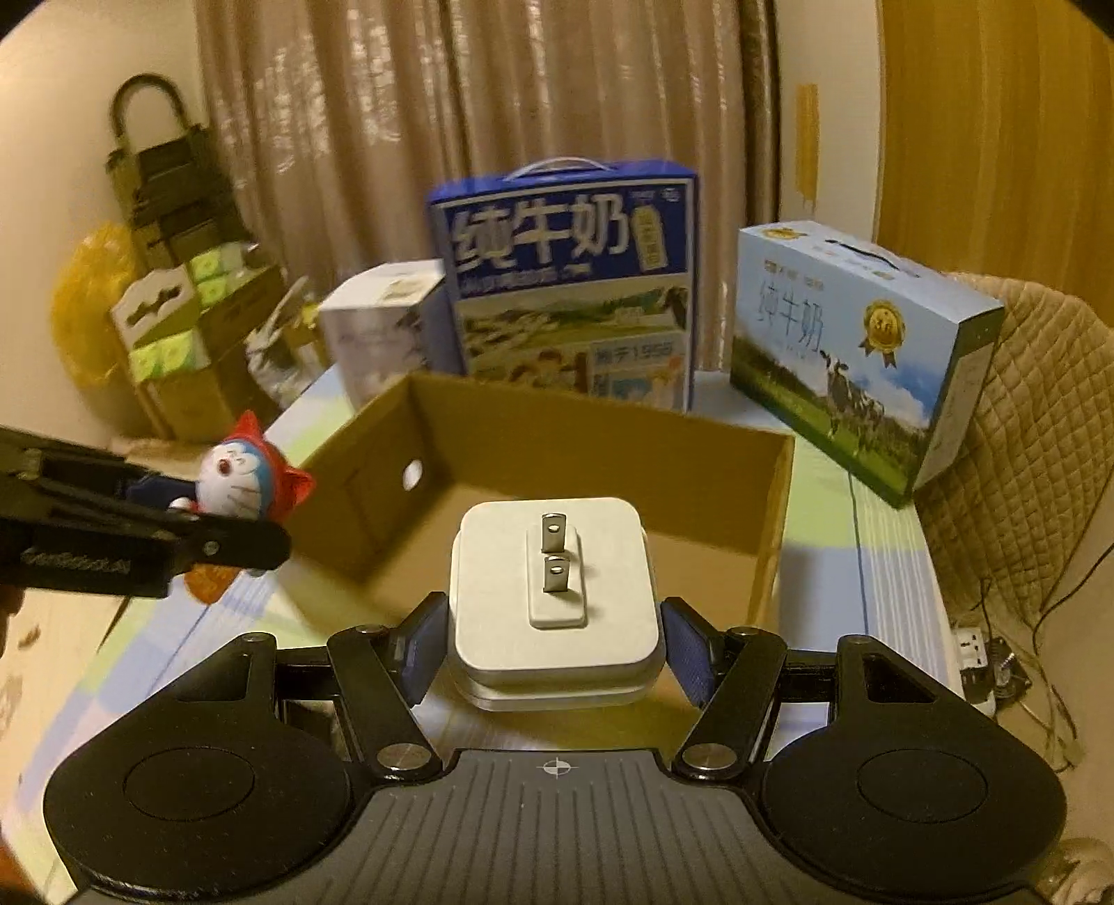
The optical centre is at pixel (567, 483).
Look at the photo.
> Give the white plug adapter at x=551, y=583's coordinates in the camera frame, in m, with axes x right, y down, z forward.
[-0.002, 0.024, 0.120]
